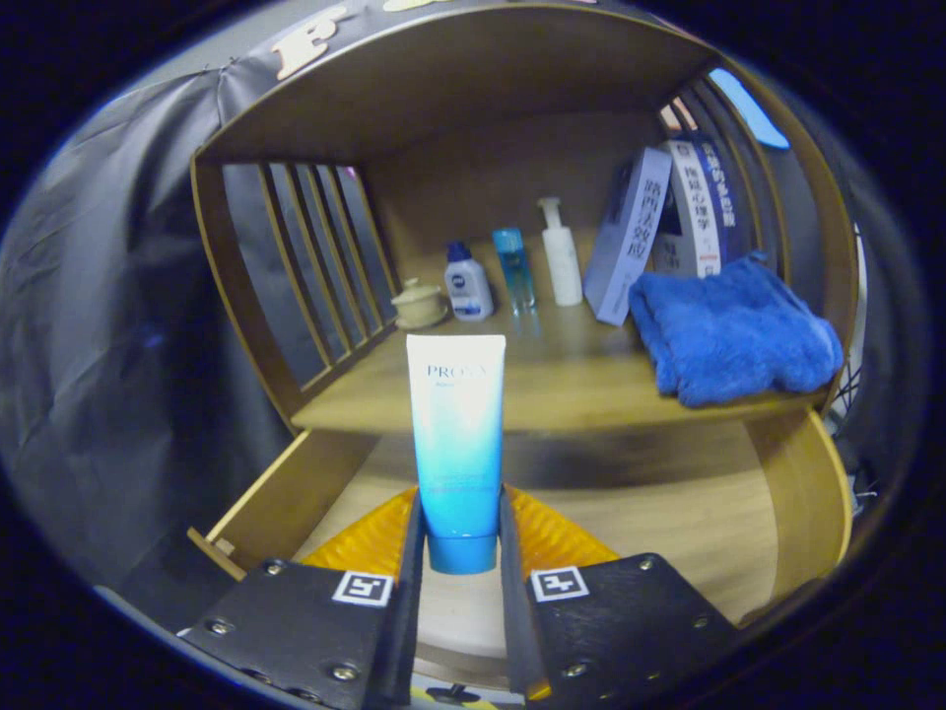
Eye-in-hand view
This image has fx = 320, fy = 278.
Which one is closer up, the white-and-blue bottle at (465,272) or the white-to-blue tube?

white-to-blue tube

7 centimetres of clearance, enough for the white-to-blue tube?

yep

